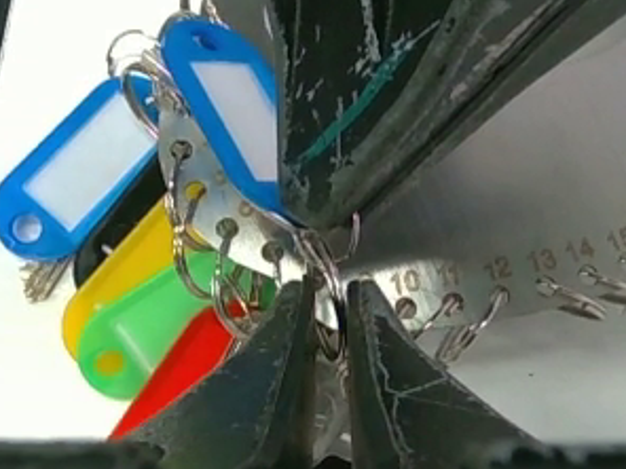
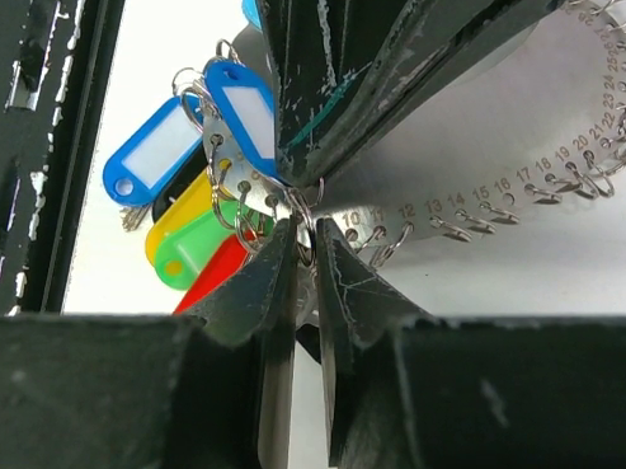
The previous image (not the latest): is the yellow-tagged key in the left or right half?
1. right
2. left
2
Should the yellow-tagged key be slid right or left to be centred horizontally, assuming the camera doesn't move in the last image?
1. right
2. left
1
